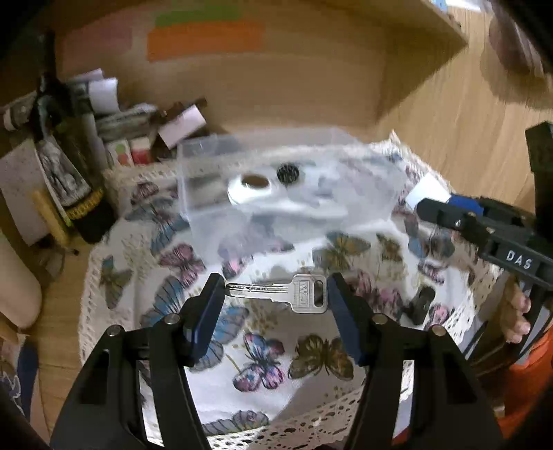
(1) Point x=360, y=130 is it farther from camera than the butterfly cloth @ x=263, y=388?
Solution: Yes
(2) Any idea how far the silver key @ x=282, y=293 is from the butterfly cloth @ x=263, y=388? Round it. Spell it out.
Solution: Eight centimetres
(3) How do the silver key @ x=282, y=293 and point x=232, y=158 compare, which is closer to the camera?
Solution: The silver key @ x=282, y=293
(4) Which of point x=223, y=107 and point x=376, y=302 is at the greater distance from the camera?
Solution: Point x=223, y=107
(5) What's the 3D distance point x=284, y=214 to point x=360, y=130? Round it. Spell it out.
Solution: Forty-three centimetres
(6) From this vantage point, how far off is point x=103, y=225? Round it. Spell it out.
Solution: Twenty-one centimetres
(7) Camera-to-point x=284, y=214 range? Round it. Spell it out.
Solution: Nineteen centimetres
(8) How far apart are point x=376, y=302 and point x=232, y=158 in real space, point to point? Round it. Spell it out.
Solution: Twenty-eight centimetres
